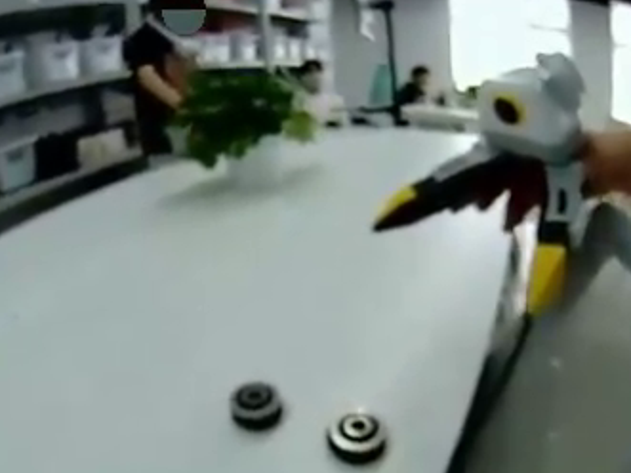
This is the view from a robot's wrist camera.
[request] The surface at column 479, row 243 or the surface at column 529, row 130: which one is nearer the camera?
[reply] surface at column 529, row 130
[request] Which is farther from the spot the photo was taken from, the surface at column 286, row 306 or the surface at column 117, row 460?
[reply] surface at column 286, row 306
[request] Quick one: depth of the surface at column 494, row 279? In centimetres, please.
[reply] 51.3
[request] Length of the straight line joining the surface at column 84, row 29 and the surface at column 117, row 460? In centimetres, please.
[reply] 293.0
[request] Give me the range from the camera to the surface at column 548, row 313. In centimetres, please.
[reply] 32.1
